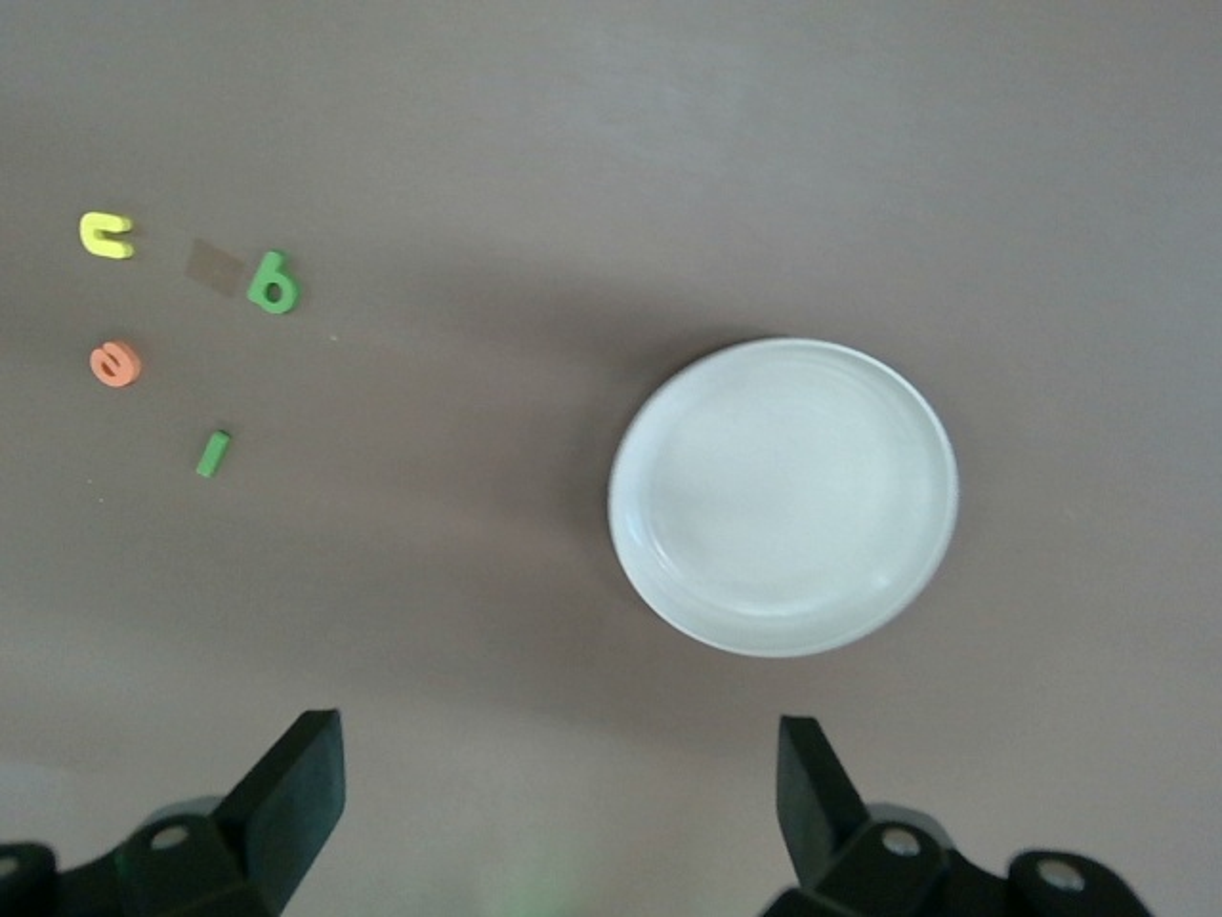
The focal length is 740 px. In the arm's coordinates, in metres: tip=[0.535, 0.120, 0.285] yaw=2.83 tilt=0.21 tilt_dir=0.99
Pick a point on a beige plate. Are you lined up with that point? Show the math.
Beige plate: pixel (781, 497)
Going straight down, the gripper lands at: (619, 408)
Error right in the image ≈ 0.098 m
Error up in the image ≈ -0.056 m
Image right, in the arm's axes = (cos(yaw), sin(yaw)) = (cos(2.83), sin(2.83)) = (-0.952, 0.307)
Image up, in the arm's axes = (-sin(yaw), cos(yaw)) = (-0.307, -0.952)
Move = error right · image right + error up · image up = 0.098 · (-0.952, 0.307) + (-0.056) · (-0.307, -0.952) = (-0.076, 0.083) m
Goal = tip + move = (0.535, 0.120) + (-0.076, 0.083) = (0.459, 0.203) m
Length of the move = √((-0.076)² + 0.083²) = 0.113 m
Lined up (within 0.02 m)? 0.113 ≥ 0.02, so no
